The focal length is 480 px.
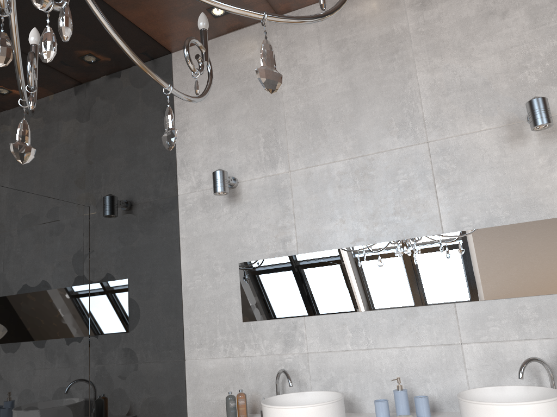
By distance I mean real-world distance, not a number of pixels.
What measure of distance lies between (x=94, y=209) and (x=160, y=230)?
59 cm

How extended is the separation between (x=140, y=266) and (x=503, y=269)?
2.06m

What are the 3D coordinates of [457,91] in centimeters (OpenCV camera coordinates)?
(103, -67, 277)

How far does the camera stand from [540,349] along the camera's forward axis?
2393mm

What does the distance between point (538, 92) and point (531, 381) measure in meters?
1.51

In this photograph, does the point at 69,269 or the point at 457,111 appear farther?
the point at 457,111

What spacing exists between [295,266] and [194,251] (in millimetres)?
752

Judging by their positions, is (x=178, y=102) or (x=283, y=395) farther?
(x=178, y=102)

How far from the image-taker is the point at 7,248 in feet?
7.00

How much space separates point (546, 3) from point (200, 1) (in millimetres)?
2434

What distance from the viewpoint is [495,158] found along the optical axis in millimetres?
2629

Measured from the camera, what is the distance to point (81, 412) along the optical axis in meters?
2.35

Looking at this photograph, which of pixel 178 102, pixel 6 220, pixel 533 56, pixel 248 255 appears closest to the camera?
pixel 6 220

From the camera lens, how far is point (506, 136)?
2.63m

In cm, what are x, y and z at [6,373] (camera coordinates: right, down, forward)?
(-115, 70, 203)

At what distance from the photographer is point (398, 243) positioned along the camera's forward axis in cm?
275

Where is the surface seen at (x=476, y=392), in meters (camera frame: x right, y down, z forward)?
(0.98, 0.91, 2.39)

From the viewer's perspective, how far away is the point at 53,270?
2343mm

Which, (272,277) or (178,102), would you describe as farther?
(178,102)

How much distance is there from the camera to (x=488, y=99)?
269 cm

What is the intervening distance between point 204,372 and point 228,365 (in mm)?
183

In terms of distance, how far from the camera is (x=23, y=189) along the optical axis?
2.26m

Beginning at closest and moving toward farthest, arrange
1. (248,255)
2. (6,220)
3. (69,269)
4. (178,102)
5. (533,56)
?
(6,220)
(69,269)
(533,56)
(248,255)
(178,102)
